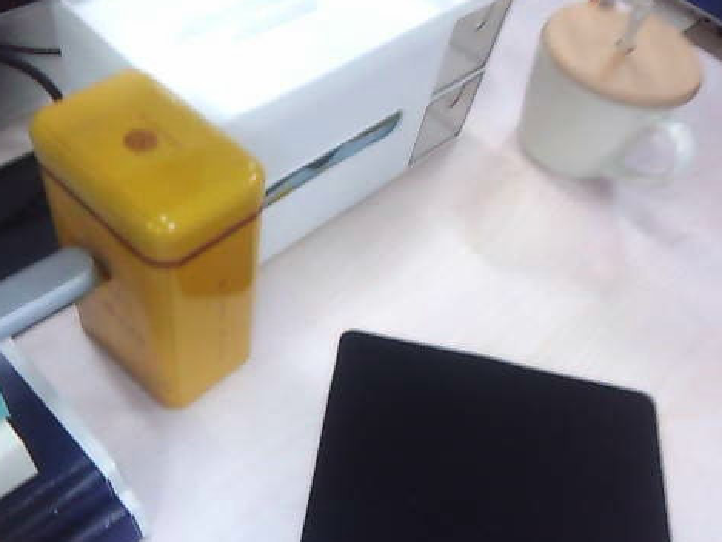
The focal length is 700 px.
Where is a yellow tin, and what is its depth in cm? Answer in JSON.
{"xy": [153, 188], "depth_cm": 25.9}
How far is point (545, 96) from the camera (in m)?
0.459
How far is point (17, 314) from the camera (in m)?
0.258
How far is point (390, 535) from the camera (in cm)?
33.3
